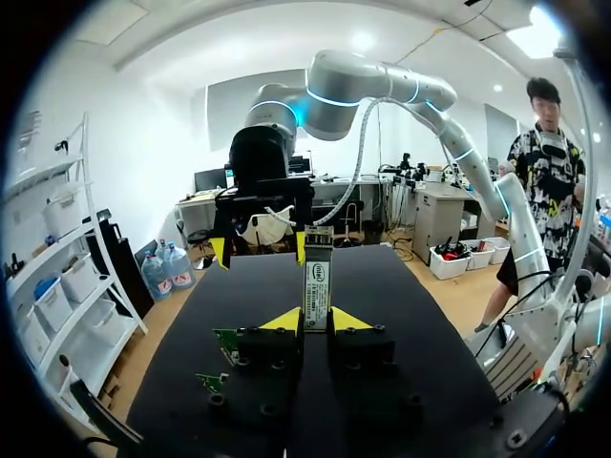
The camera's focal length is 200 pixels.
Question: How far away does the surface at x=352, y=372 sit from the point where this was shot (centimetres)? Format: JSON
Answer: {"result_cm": 7.1}

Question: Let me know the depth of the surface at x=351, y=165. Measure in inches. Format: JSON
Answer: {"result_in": 112.8}

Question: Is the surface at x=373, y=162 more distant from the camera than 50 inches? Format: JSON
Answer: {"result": true}

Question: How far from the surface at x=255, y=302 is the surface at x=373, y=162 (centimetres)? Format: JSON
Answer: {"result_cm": 287.6}

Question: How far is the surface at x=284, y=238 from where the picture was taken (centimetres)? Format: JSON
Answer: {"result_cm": 220.4}

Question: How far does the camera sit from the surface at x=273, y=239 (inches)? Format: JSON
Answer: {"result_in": 72.5}

